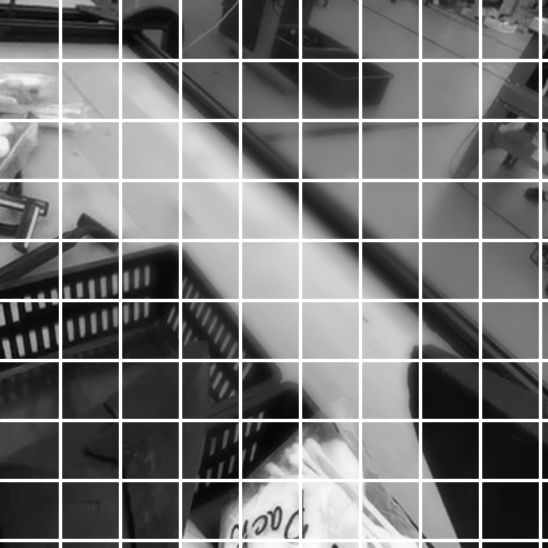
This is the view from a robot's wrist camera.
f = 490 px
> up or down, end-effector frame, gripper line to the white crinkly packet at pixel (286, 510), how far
down 10.4 centimetres
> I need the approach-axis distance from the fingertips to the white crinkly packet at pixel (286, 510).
about 5.8 centimetres
